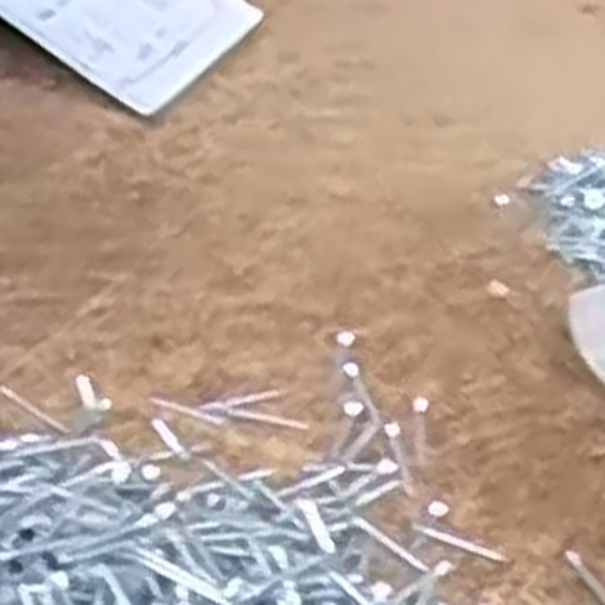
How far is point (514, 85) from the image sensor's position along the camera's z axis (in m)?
0.767

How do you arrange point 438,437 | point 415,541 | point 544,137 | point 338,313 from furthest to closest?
point 544,137 → point 338,313 → point 438,437 → point 415,541

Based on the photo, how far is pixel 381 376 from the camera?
554 millimetres

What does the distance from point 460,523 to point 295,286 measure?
0.525 feet

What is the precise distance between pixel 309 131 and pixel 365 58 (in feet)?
0.303

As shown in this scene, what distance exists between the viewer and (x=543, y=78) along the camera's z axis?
2.562 ft

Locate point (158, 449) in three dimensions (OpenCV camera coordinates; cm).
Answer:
(-5.2, 5.3, 50.8)

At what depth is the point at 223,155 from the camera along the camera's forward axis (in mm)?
705

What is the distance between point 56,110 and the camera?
731mm

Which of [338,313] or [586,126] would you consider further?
[586,126]

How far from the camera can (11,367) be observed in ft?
1.805

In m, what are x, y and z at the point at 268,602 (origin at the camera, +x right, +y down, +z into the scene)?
(-0.010, 0.088, 0.410)

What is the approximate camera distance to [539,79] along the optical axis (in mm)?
777

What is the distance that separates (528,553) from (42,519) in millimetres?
163

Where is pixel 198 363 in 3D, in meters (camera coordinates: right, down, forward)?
(-0.042, 0.024, 0.558)

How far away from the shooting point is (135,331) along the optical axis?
0.573 meters

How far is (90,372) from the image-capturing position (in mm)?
547

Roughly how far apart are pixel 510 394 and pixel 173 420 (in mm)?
133

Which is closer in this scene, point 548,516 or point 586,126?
point 548,516

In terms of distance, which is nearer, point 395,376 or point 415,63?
point 395,376

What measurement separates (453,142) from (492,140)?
0.022 m

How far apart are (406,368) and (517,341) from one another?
53mm

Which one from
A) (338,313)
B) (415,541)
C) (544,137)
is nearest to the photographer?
(415,541)
